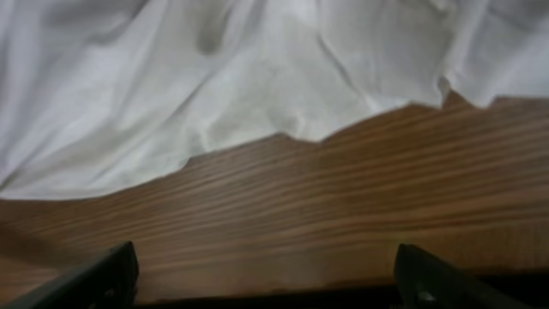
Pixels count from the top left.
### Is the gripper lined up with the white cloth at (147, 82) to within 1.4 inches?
no

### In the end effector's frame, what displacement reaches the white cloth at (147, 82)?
left 2.8 inches, up 1.7 inches, forward 3.4 inches

